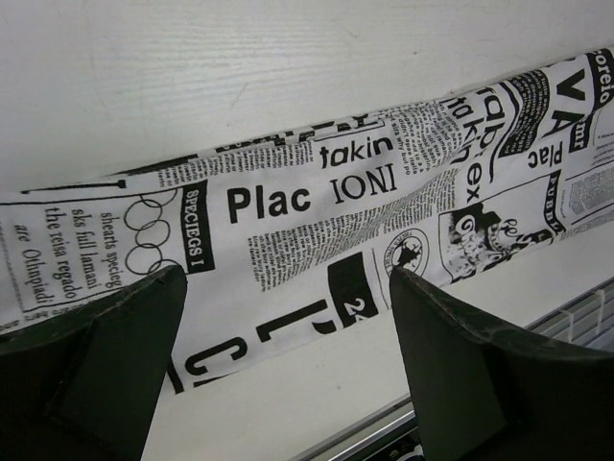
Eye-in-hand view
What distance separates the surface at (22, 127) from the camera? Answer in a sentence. Seen from the camera, the surface at (22, 127) lies at a depth of 17.4 cm.
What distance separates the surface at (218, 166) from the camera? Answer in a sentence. Seen from the camera, the surface at (218, 166) lies at a depth of 21.4 cm.
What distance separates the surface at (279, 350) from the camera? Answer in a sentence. Seen from the camera, the surface at (279, 350) lies at a depth of 26.1 cm.
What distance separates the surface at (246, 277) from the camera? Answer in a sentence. Seen from the camera, the surface at (246, 277) lies at a depth of 23.9 cm.
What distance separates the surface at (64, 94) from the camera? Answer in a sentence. Seen from the camera, the surface at (64, 94) lies at a depth of 17.9 cm.
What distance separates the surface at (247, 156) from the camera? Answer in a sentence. Seen from the camera, the surface at (247, 156) lies at a depth of 22.2 cm.
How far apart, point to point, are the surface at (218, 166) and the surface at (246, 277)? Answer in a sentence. From the surface at (218, 166) to the surface at (246, 277) it is 7.1 cm.
